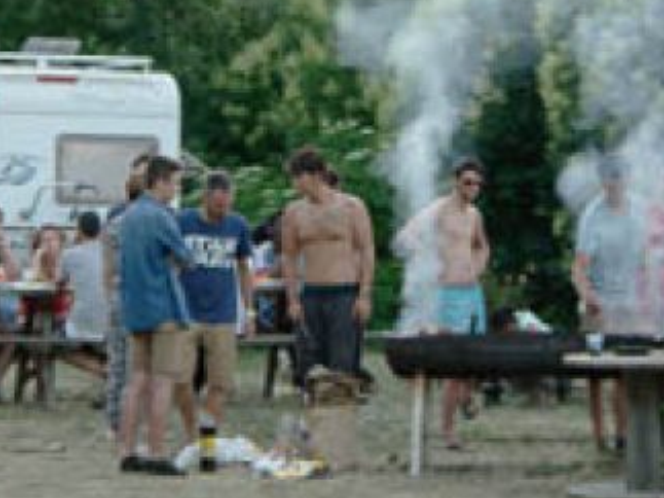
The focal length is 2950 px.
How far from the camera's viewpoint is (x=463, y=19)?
95.5ft

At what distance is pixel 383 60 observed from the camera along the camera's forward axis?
3410 cm

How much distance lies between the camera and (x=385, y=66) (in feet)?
111

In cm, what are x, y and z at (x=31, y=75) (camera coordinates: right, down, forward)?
(-290, -168, 2844)

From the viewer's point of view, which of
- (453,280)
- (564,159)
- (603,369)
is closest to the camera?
(603,369)

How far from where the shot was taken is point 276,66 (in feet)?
117

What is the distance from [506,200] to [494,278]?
719mm

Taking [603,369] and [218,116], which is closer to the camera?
[603,369]

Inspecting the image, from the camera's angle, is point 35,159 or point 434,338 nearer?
point 434,338

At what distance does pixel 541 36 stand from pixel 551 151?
122 cm

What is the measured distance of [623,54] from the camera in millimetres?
26238

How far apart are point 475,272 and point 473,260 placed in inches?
4.0

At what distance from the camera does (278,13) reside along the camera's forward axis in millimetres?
37308

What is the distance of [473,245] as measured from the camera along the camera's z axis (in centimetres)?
1920

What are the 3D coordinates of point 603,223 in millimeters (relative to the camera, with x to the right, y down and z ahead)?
(1702, -161, 18480)

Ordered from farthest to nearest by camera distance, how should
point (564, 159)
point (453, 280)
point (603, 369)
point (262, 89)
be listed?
point (262, 89) → point (564, 159) → point (453, 280) → point (603, 369)

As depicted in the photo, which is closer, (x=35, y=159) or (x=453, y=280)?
(x=453, y=280)

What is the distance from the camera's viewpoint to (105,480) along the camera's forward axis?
1665 centimetres

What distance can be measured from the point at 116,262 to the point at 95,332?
75.4 inches

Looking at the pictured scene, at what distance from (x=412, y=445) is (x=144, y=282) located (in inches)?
76.2

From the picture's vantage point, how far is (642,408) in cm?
1549

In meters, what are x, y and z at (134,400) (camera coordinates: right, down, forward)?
(-1.16, 0.89, 17.31)

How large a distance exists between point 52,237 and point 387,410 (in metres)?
3.18
